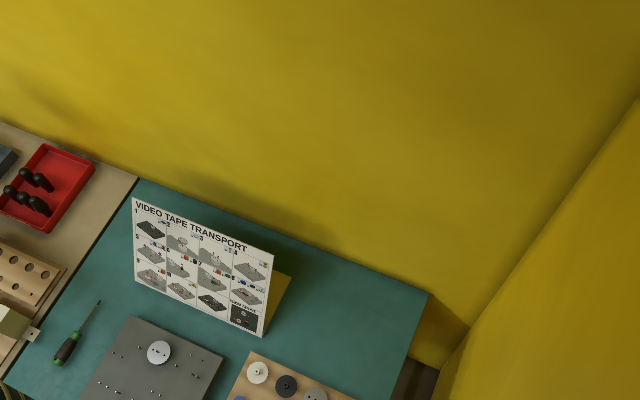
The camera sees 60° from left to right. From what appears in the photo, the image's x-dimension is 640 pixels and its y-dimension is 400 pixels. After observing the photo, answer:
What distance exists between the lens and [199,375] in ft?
4.759

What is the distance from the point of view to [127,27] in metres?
1.071

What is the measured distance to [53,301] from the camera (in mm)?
1613

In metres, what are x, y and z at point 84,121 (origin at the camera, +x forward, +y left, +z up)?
(1.602, 0.682, 0.227)

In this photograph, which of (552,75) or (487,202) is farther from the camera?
(487,202)

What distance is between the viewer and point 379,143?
1.036 m

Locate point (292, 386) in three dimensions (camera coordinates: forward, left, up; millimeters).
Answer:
(1448, 72, -488)

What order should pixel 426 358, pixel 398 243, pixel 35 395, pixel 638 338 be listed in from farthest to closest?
pixel 426 358 → pixel 35 395 → pixel 398 243 → pixel 638 338

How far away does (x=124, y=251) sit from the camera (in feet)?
5.489

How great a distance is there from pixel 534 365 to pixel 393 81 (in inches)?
18.04

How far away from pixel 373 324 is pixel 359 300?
0.078 m

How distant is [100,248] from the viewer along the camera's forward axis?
1682mm

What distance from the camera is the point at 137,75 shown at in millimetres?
1221

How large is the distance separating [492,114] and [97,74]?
3.046ft

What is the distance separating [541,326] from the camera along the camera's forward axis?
0.749 metres

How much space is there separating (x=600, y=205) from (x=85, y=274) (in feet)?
4.716

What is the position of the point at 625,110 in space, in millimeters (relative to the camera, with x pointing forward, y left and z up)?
(721, -398, 117)

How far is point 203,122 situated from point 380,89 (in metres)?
0.527

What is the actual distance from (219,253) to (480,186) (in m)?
0.708

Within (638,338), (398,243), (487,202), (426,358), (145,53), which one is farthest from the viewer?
(426,358)

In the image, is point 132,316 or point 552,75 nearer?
point 552,75

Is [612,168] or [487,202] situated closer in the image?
[612,168]

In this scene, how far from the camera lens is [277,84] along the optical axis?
101.6 cm
